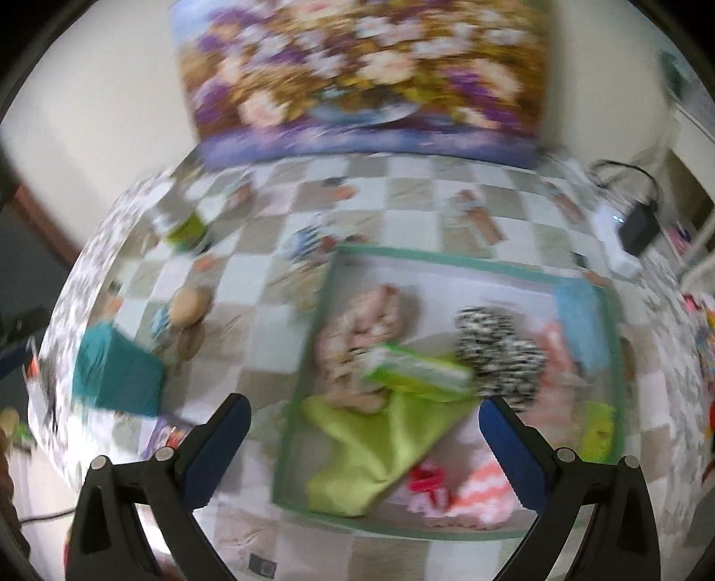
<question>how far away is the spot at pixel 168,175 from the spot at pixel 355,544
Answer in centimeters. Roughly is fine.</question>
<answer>About 74 cm.</answer>
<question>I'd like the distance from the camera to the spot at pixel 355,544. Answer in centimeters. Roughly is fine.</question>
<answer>About 16 cm.</answer>
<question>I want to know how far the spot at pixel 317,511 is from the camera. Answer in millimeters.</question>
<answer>About 164 mm.</answer>
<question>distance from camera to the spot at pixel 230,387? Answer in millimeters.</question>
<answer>About 233 mm.</answer>
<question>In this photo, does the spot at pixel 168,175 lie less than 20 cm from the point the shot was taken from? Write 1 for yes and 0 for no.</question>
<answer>0</answer>
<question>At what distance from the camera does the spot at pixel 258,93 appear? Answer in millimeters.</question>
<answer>About 308 mm.</answer>
